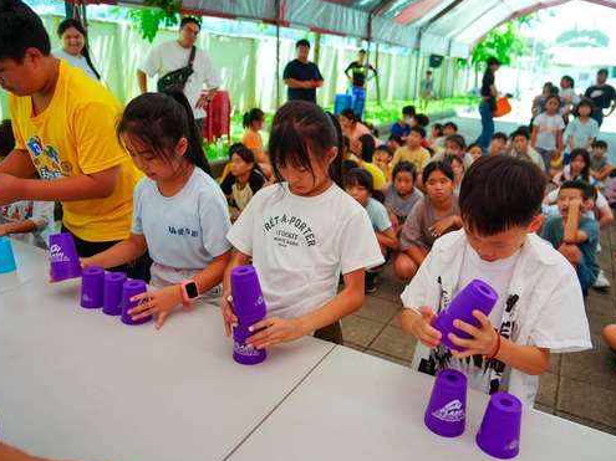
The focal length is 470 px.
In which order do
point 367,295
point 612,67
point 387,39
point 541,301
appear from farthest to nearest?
point 612,67
point 387,39
point 367,295
point 541,301

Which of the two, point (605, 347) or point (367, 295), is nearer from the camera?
point (605, 347)

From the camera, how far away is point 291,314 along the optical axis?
161 cm

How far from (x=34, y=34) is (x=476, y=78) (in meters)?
27.6

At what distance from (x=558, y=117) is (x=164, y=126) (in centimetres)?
746

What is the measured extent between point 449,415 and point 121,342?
94 centimetres

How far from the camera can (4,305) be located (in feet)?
5.21

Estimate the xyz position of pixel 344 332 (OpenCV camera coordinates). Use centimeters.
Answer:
(24, 68, 312)

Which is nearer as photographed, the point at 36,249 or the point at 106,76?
the point at 36,249

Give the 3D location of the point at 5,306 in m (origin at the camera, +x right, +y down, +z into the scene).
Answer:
(-1.00, 0.25, 1.58)

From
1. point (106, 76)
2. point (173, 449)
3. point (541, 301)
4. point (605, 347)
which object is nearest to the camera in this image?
point (173, 449)

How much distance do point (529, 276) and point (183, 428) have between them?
976 mm

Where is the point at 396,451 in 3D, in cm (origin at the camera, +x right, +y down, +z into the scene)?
(19, 48, 102)

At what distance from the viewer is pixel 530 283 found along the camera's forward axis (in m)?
1.30

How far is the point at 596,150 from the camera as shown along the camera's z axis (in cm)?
698

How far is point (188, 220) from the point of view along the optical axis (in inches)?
68.7

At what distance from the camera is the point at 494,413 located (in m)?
1.00

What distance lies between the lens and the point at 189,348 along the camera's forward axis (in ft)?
4.53

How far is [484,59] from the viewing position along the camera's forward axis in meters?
22.8

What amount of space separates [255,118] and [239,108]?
17.8ft

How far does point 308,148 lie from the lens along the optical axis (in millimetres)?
1386

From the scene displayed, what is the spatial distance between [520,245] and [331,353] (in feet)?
2.03

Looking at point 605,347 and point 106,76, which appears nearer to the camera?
point 605,347
